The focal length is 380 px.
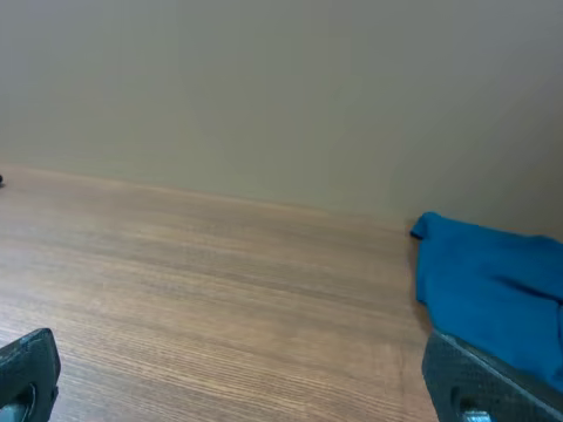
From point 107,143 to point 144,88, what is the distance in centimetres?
12.9

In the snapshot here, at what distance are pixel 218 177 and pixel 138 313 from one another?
0.317 meters

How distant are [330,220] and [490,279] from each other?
0.753 feet

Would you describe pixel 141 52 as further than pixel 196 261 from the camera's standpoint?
Yes

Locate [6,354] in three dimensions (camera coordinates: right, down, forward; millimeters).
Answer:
(-55, 29, 71)

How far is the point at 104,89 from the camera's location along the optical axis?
1.971 feet

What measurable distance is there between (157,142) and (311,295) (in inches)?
14.95

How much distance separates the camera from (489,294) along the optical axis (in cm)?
42.4

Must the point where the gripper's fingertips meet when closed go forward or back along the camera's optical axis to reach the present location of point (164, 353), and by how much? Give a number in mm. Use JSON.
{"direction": "forward", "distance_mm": 234}

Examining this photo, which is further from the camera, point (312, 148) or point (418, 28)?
point (312, 148)

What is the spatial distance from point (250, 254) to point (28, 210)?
34.7 centimetres

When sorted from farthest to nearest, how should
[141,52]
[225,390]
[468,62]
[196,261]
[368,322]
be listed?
[141,52], [468,62], [196,261], [368,322], [225,390]

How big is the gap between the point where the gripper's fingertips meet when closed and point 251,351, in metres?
0.267

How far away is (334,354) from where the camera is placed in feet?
1.153

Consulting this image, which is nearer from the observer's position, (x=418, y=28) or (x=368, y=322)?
(x=368, y=322)

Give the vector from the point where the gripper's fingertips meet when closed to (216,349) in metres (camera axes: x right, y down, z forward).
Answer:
(-0.051, 0.091, 0.244)

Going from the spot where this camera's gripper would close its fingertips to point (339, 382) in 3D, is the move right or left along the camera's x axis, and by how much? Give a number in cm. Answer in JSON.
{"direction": "right", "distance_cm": 5.6}

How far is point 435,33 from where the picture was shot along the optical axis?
19.73 inches

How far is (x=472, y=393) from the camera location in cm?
8.1

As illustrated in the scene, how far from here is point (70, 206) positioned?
0.563 m

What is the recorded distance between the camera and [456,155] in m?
0.567

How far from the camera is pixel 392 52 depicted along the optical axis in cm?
51.8

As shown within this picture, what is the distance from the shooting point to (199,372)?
315mm

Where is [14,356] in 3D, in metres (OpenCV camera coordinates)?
(-0.054, 0.030, 0.072)

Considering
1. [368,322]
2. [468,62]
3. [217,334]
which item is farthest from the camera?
[468,62]

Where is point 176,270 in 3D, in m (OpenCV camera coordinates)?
(-0.125, 0.070, 0.442)

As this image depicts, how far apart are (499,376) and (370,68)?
0.517 meters
